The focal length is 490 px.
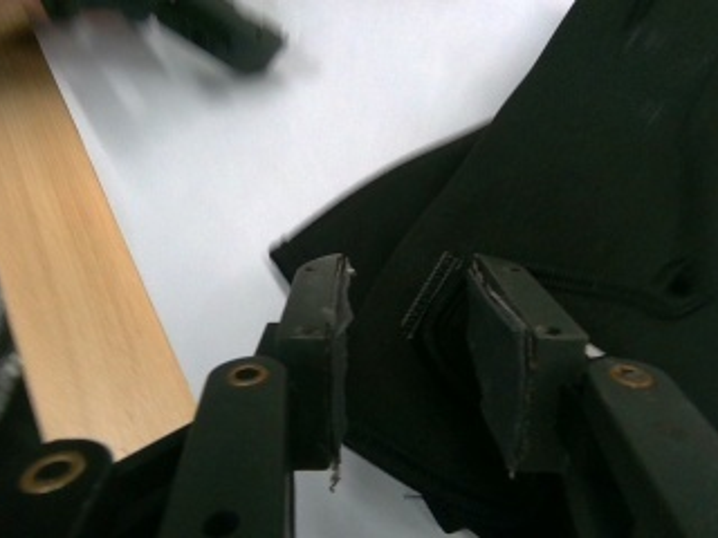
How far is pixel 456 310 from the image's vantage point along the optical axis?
14.3 cm

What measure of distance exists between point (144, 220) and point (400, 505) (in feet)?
0.44

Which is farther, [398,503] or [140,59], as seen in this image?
[140,59]

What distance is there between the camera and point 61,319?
0.17m

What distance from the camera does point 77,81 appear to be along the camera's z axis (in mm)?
218

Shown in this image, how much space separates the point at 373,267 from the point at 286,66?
0.336 feet

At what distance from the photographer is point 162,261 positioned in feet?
0.57

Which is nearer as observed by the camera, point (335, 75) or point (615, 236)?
point (615, 236)

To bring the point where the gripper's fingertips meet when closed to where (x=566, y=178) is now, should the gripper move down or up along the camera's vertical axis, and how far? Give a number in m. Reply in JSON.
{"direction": "up", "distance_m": 0.038}

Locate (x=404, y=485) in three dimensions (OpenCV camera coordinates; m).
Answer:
(0.011, 0.051, 0.114)

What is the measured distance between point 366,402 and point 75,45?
218 millimetres

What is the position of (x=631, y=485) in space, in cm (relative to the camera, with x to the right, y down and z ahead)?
(3.1, 2.5, 5.5)

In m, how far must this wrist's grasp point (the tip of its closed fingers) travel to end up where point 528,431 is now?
0.04

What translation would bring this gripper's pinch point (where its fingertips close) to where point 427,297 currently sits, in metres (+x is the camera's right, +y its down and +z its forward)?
(0.010, 0.002, 0.035)

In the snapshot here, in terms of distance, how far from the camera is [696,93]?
0.581 ft

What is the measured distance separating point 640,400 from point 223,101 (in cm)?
18.9

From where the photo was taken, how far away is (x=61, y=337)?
0.553 feet

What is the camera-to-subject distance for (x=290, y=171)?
18.4 centimetres

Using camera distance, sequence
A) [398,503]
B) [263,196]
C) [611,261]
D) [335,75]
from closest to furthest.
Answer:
1. [398,503]
2. [611,261]
3. [263,196]
4. [335,75]

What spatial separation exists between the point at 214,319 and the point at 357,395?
0.197 feet

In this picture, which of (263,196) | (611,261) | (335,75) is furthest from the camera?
(335,75)

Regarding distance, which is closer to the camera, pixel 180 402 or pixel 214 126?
pixel 180 402

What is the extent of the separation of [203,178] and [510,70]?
128mm

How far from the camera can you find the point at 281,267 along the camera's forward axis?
0.550 feet

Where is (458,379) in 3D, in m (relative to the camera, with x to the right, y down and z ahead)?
(0.027, 0.030, 0.130)

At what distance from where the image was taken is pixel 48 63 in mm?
226

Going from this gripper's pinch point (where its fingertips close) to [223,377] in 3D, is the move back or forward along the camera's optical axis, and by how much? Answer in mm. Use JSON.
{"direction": "back", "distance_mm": 40}
